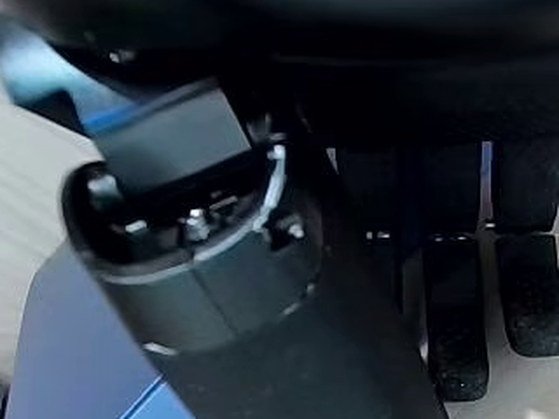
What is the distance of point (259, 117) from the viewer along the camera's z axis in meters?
0.062

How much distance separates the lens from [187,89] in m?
0.060

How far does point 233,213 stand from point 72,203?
2.0 centimetres

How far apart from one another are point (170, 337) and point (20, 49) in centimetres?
3.3

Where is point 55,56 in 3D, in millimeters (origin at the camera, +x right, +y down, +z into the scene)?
(-22, -15, 62)

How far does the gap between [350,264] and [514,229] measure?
0.247ft

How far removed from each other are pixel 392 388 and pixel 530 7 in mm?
48

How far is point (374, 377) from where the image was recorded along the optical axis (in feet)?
0.215

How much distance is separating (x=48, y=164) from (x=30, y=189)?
18 millimetres

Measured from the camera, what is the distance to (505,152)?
0.111 m

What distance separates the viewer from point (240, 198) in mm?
61

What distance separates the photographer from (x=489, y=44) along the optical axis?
55mm

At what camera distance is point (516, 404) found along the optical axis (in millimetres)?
113

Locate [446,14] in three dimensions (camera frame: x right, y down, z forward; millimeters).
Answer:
(16, -19, 52)

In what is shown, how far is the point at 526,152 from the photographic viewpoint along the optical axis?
107 millimetres

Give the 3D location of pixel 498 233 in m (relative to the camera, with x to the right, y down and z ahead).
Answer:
(0.055, 0.005, 0.126)

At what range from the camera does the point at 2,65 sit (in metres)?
0.064

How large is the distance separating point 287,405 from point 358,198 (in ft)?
0.227
